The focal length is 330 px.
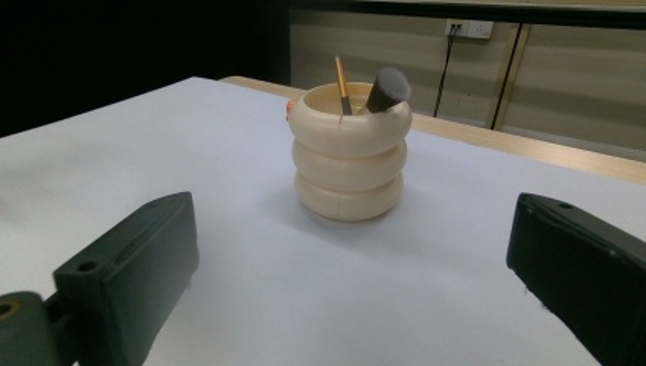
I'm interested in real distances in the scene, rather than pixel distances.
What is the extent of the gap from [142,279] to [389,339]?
0.580 ft

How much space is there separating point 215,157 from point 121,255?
0.351 m

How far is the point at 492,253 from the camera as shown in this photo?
25.9 centimetres

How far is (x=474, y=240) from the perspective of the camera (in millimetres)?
272

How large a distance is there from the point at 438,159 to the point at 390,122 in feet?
0.509

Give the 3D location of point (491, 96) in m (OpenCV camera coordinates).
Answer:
(0.707, -0.355, 1.377)

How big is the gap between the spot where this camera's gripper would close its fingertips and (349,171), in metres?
0.148

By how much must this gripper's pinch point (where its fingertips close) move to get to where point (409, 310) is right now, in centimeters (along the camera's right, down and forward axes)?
(4.9, 7.9, 10.7)

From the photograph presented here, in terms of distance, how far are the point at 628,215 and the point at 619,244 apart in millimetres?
314

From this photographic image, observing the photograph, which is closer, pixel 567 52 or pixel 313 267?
pixel 313 267

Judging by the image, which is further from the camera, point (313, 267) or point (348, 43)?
point (348, 43)

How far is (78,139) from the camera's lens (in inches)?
17.57

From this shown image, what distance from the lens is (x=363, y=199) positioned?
27.6 centimetres

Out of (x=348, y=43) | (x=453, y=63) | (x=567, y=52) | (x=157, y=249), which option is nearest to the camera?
(x=157, y=249)

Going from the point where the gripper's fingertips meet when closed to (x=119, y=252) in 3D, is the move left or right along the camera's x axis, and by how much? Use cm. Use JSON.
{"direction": "left", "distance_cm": 4.6}

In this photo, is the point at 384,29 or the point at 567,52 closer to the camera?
the point at 567,52

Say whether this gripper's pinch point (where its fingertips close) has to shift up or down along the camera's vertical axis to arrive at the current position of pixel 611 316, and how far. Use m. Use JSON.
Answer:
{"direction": "down", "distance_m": 0.019}

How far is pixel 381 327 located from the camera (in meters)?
0.211

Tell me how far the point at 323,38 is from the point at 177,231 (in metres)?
1.727

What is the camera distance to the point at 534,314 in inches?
8.44

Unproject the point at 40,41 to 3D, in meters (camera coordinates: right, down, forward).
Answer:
(-0.686, -0.340, 0.800)

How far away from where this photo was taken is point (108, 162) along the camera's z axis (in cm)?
39.4

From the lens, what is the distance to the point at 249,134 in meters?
0.447

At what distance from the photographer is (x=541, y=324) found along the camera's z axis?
0.209 m

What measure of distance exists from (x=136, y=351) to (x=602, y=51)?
1528mm

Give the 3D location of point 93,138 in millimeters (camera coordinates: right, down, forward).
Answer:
(-314, -60, 451)

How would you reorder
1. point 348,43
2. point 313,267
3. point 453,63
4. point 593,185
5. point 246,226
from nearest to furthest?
point 313,267
point 246,226
point 593,185
point 453,63
point 348,43
